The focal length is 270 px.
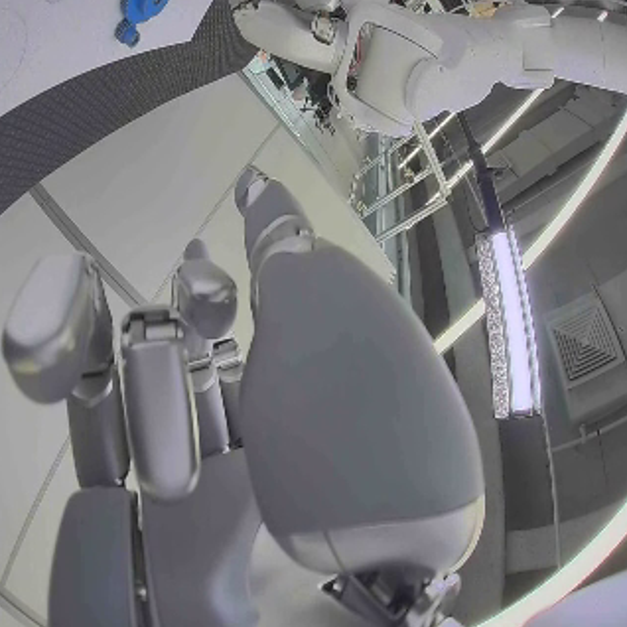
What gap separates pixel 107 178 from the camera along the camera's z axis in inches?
28.56

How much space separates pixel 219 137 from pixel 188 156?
17.4 cm

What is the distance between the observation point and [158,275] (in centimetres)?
88.4

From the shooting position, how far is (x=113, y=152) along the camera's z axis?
2.393 feet

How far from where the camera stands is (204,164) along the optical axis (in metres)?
0.98

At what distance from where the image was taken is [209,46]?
0.35 meters

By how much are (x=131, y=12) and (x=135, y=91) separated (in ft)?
0.55

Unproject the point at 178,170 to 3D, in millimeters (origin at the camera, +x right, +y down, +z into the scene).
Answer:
(-534, -457, 908)

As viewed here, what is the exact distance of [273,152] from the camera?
3.929 feet

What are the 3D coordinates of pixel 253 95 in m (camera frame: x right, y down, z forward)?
(-0.272, -0.848, 1.094)

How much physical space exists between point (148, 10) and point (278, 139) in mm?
1163

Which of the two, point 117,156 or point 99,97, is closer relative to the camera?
point 99,97

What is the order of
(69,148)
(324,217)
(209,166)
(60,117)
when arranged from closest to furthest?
(60,117), (69,148), (209,166), (324,217)

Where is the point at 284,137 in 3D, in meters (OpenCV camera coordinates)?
(-0.131, -0.717, 1.226)

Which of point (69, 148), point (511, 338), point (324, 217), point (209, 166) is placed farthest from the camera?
point (324, 217)

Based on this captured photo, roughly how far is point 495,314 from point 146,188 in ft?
3.80

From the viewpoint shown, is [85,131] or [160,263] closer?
[85,131]

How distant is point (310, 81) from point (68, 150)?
171.4 cm

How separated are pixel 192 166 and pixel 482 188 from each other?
103.2 cm

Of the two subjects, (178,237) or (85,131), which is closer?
(85,131)

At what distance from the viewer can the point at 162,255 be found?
2.917 ft

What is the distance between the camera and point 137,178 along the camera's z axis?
31.51 inches

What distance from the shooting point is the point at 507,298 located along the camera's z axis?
0.54 meters
